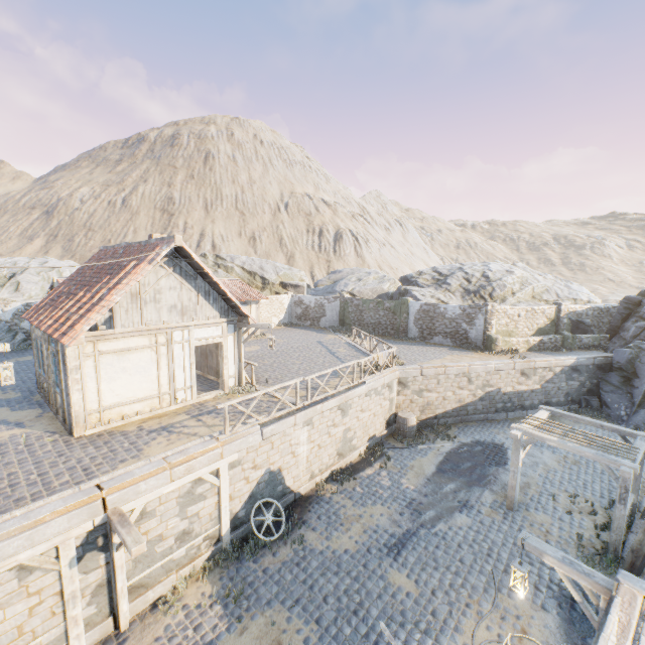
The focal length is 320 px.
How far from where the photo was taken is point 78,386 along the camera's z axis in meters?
9.49

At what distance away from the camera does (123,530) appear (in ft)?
21.4

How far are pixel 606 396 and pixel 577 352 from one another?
3403 millimetres

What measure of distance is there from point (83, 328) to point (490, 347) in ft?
70.4

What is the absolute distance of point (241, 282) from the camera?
26.8m

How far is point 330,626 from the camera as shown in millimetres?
7578

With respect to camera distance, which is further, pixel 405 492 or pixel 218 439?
pixel 405 492

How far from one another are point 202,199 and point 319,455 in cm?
6277

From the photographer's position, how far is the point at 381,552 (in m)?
9.62

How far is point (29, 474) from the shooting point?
782cm

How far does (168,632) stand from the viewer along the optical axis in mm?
7398

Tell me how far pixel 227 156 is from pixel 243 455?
79.3 meters

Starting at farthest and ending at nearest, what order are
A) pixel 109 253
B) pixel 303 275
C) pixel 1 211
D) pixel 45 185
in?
pixel 45 185 → pixel 1 211 → pixel 303 275 → pixel 109 253

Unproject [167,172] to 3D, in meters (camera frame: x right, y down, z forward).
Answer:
(-32.50, -31.44, 67.75)

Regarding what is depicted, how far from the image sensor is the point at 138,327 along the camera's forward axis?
34.3ft

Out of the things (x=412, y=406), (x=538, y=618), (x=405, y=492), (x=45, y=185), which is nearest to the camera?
(x=538, y=618)

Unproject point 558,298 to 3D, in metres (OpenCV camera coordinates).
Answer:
(21.27, -2.13, 29.03)

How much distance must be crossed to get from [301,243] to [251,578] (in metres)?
55.0

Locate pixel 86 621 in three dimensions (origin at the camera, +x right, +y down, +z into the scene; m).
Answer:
(-5.19, 6.56, 7.08)

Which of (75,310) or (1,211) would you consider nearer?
(75,310)

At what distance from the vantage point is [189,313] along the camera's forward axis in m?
11.7

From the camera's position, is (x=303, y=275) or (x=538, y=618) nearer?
(x=538, y=618)

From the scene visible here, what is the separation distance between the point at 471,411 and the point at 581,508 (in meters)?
7.11
